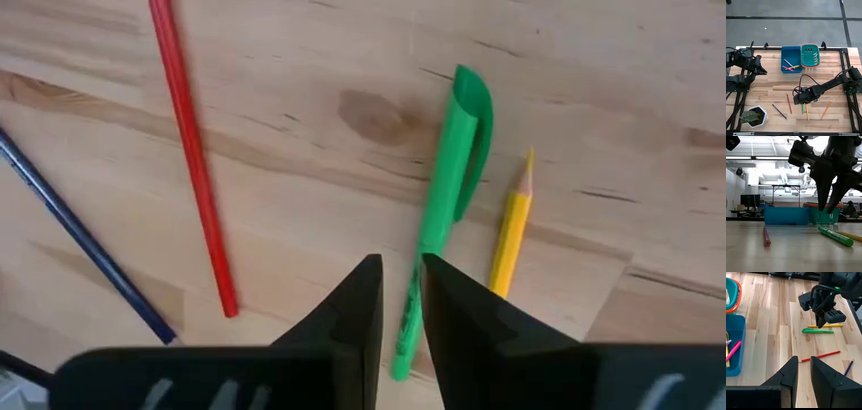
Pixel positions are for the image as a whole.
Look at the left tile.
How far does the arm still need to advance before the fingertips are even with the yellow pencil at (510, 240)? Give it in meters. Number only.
0.026
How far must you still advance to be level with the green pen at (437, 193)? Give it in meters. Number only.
0.029
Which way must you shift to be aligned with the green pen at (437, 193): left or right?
right
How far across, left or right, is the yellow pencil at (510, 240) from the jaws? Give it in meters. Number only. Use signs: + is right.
+0.041
